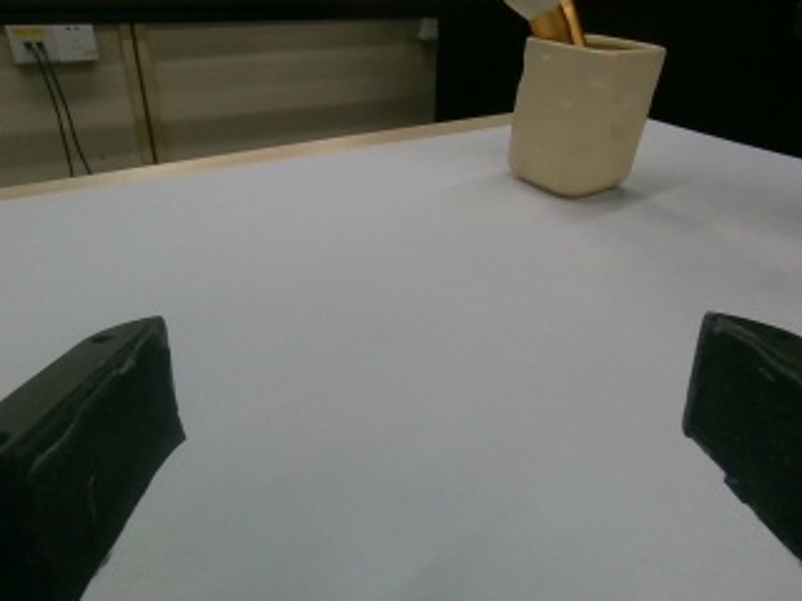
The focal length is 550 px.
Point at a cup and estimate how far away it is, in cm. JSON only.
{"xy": [587, 86], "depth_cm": 38.0}
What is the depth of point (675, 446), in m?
0.213
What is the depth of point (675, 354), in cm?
26.4
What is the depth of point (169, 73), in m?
1.391
